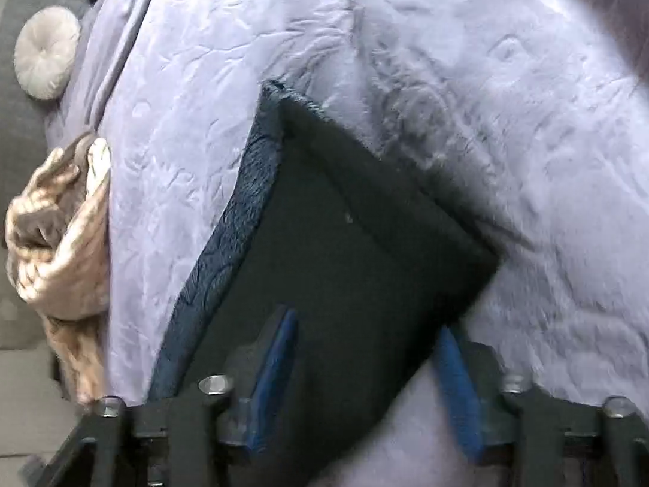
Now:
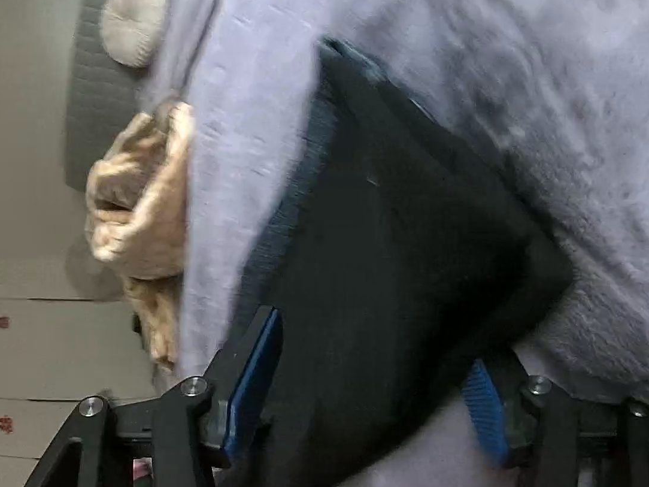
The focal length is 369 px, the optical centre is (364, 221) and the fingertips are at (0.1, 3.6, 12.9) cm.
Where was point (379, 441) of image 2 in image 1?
[348, 443]
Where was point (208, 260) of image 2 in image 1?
[137, 292]
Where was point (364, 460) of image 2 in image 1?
[332, 465]
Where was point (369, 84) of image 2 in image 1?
[323, 125]
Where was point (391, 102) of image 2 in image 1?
[347, 142]
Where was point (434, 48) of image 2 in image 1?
[359, 88]
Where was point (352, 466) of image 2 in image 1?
[321, 471]
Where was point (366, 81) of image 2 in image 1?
[320, 122]
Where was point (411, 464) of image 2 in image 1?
[384, 462]
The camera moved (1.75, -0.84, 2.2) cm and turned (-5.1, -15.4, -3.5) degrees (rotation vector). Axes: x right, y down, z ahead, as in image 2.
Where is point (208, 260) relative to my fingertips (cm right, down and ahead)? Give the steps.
In image 1: (137, 292)
Lens distortion: too large to triangulate
Depth: about 34.1 cm
Right of the camera: about -15.5 cm
Down from the camera: about 3.9 cm
Offset = (right, down, depth) - fingertips = (-15.5, 3.9, 34.1) - (0.1, 3.6, 12.9) = (-15.6, 0.3, 21.2) cm
Between the fingers? no
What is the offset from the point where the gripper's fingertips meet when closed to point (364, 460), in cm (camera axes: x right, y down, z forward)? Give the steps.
In image 1: (332, 465)
Lens distortion: too large to triangulate
Depth: about 12.8 cm
Right of the camera: about 0.0 cm
Down from the camera: about 9.8 cm
Offset = (right, down, depth) - fingertips = (0.0, 9.8, 12.8) - (0.1, 3.6, 12.9) = (-0.1, 6.2, -0.1) cm
Between the fingers? no
